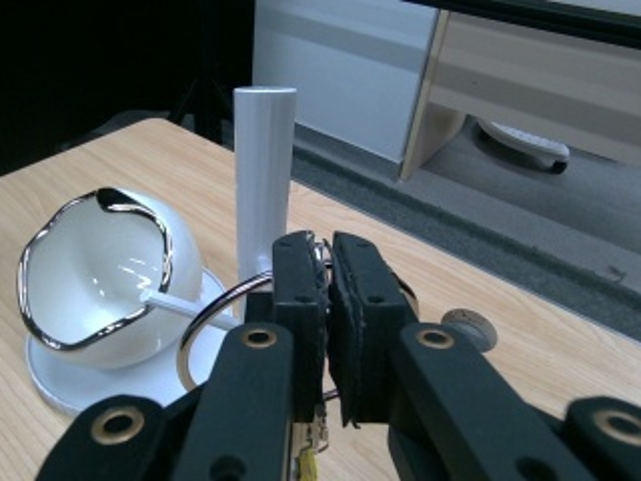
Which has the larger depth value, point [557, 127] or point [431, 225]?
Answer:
point [431, 225]
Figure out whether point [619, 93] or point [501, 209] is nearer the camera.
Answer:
point [619, 93]
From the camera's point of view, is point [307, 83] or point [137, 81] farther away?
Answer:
point [307, 83]
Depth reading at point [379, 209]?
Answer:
5 feet
